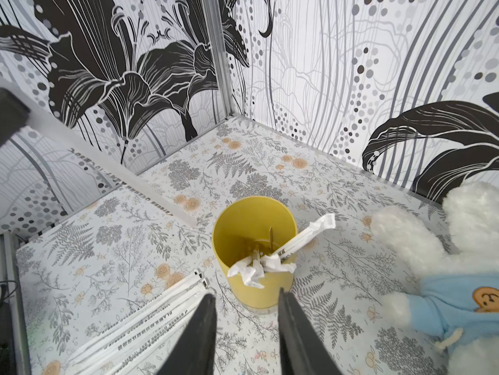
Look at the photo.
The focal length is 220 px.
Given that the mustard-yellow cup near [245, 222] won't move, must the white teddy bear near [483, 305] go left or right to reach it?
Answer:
left
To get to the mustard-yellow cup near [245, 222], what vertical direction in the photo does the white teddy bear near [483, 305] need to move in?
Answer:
up
